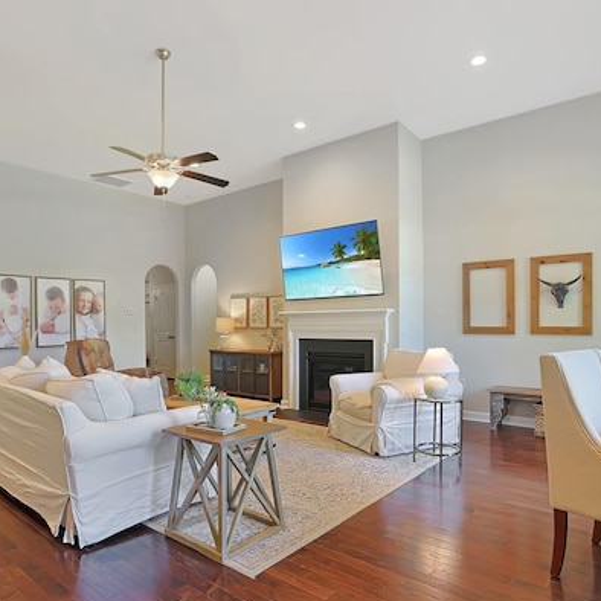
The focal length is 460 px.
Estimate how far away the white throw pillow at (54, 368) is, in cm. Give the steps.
Edge pixels: (41, 359), (70, 377)
Real size ≈ 26.2 cm
Apparent size = √((70 - 41)² + (377 - 359)²) = 34 px
Distance from the camera = focal length × real size / apparent size = 460 × 26.2 / 34 = 354.5 cm
